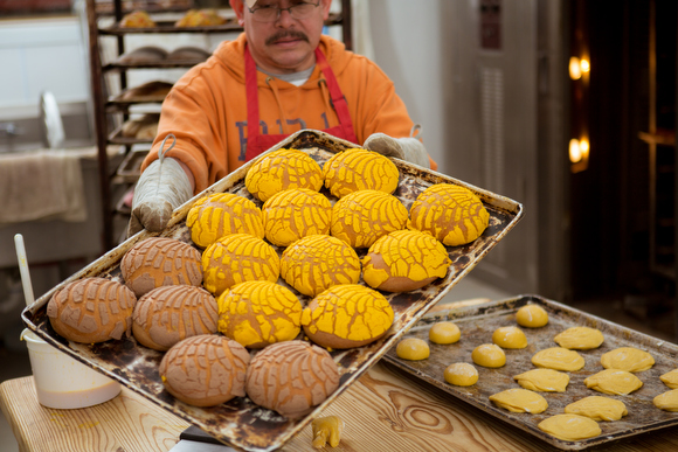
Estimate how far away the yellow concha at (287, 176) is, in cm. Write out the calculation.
Edge pixels: (244, 181), (321, 167)
Physical span ≈ 16.5 cm
Span in pixels = sqrt((321 - 244)^2 + (181 - 167)^2) = 78 px
Focal length ≈ 660 px
Depth = focal length * physical span / span in pixels = 660 * 16.5 / 78 = 139.6 cm
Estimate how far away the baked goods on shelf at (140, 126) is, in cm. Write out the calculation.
Edge pixels: (121, 127), (157, 127)
Physical span ≈ 16.7 cm
Span in pixels = 157 - 121 = 36 px
Depth = focal length * physical span / span in pixels = 660 * 16.7 / 36 = 306.2 cm
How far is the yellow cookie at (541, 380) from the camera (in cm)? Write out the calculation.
Edge pixels: (513, 378), (569, 380)
Physical span ≈ 11.2 cm
Span in pixels = sqrt((569 - 513)^2 + (380 - 378)^2) = 56 px
Depth = focal length * physical span / span in pixels = 660 * 11.2 / 56 = 132.0 cm
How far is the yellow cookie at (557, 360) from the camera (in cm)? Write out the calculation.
Edge pixels: (532, 357), (584, 365)
Physical span ≈ 11.3 cm
Span in pixels = sqrt((584 - 532)^2 + (365 - 357)^2) = 53 px
Depth = focal length * physical span / span in pixels = 660 * 11.3 / 53 = 140.7 cm
